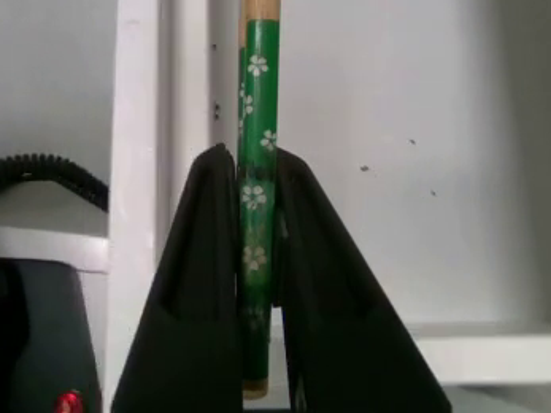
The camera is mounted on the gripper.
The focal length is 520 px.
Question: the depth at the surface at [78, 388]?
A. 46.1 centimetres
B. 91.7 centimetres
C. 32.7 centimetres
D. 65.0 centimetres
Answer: A

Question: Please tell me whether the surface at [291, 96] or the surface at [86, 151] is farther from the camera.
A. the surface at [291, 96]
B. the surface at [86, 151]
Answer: B

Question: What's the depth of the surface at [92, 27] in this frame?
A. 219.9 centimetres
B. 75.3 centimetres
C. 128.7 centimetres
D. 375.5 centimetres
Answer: B

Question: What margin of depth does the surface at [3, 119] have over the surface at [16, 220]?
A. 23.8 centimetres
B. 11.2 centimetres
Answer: A

